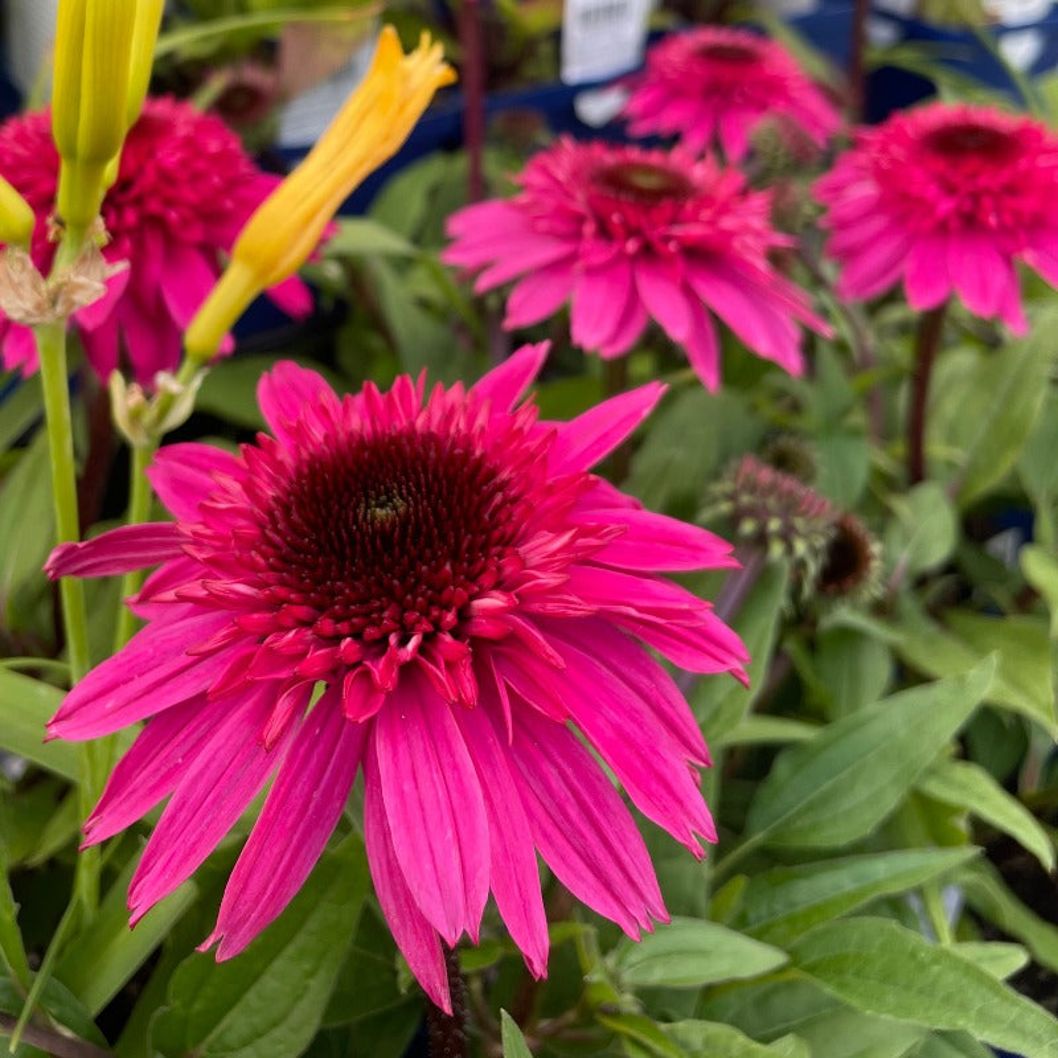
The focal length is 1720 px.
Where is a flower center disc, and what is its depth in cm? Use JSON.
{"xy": [386, 537], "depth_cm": 23.4}
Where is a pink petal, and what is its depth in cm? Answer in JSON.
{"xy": [508, 835], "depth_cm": 21.2}
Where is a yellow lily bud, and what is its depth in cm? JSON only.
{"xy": [322, 183], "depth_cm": 24.2}
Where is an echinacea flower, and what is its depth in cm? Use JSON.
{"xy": [409, 659], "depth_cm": 21.8}
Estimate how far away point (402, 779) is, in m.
0.211
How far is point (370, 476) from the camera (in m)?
0.244
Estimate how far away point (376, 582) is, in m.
0.229
